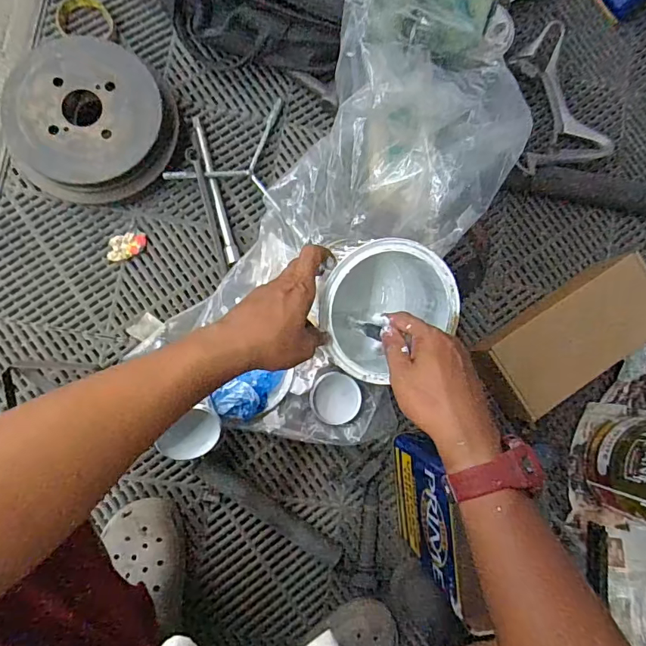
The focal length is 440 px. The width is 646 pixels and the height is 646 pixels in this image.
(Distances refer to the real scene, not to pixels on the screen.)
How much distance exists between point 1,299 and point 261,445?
0.44 metres

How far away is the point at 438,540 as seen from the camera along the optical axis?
0.51 metres

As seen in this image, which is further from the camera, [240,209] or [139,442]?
[240,209]

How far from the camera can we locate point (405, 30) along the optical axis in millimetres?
591

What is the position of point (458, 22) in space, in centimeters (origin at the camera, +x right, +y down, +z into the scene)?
(19.0, -42.3, 62.4)

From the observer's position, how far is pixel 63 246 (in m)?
0.68

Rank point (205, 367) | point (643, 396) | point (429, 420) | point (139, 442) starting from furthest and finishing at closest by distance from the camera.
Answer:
point (643, 396) → point (429, 420) → point (205, 367) → point (139, 442)

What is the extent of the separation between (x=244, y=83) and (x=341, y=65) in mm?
200

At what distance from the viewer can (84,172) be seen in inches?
24.33

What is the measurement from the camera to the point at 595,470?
0.69m

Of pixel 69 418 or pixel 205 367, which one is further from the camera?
pixel 205 367

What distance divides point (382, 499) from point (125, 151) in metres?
0.65

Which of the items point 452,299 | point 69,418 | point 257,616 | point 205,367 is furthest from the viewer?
point 257,616

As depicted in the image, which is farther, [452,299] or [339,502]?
[339,502]

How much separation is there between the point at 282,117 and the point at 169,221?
253 mm

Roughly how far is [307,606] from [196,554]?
181mm

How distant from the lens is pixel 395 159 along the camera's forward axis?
635 millimetres

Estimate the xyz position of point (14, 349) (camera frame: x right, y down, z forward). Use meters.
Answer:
(-0.455, 0.040, 0.655)

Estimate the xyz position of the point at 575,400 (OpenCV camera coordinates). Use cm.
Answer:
(41.1, 12.6, 72.4)

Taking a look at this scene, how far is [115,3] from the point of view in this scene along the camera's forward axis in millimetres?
713

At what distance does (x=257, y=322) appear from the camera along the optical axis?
1.258 ft

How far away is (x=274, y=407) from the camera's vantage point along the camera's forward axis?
676 millimetres

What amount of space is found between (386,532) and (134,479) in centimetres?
38.8
